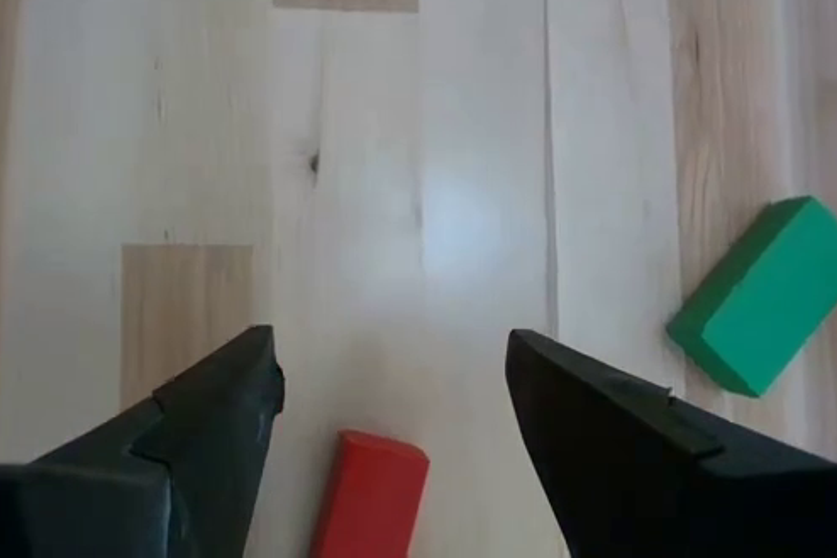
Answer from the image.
1. For this image, determine the depth of the green block at (771, 294). Give it in centimetres. Tell me briefly.
Depth: 16.7 centimetres.
2. How long is the green block at (771, 294) in reality? Give it in centimetres. Tell me briefly.
6.3 centimetres or so.
3. Guess how far the red bar at (371, 489) is from the lens. Give it in centimetres. Tell me briefly.
14.9 centimetres or so.
